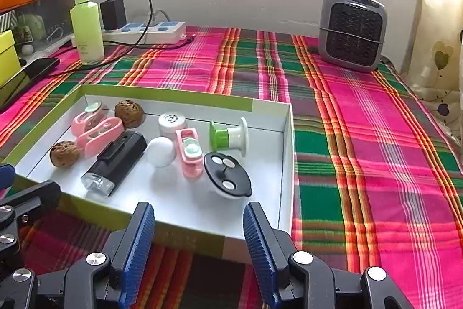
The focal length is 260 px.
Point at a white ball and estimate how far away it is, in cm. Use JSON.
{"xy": [159, 151], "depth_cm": 21.5}
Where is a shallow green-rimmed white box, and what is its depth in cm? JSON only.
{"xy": [197, 219], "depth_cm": 18.6}
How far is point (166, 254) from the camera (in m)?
0.166
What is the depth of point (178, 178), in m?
0.217
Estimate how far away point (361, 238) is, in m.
0.161
